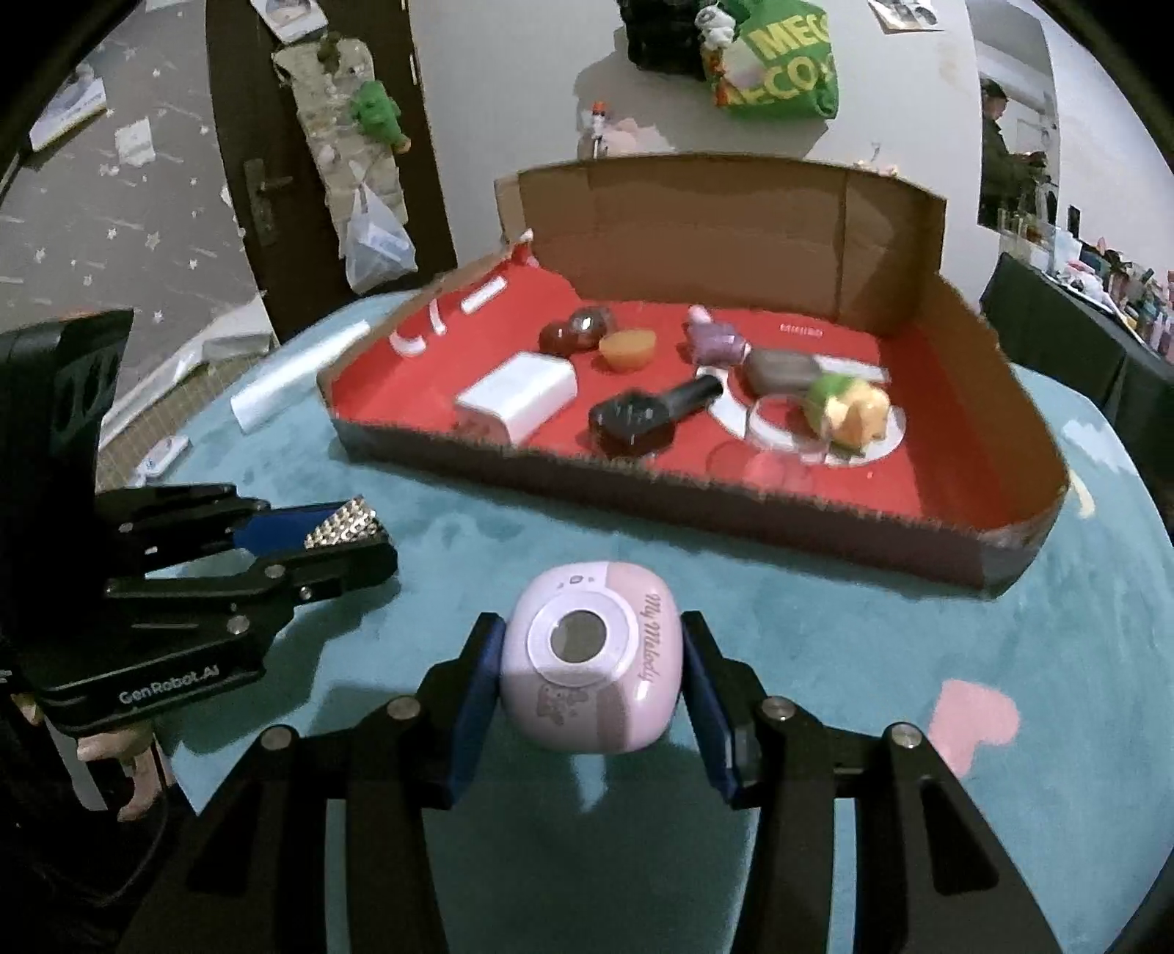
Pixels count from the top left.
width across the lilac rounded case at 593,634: 4.2 centimetres
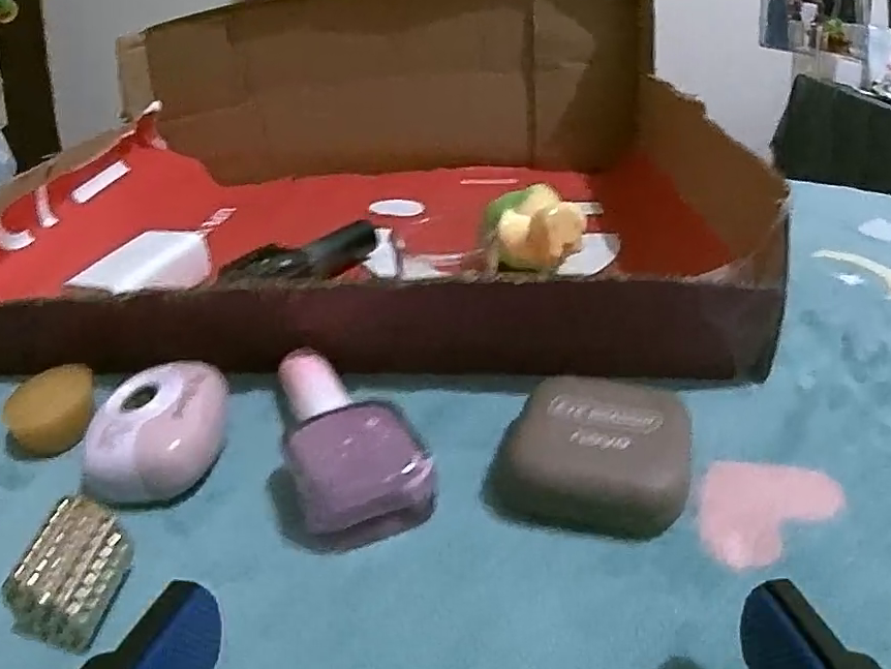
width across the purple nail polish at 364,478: 3.4 centimetres
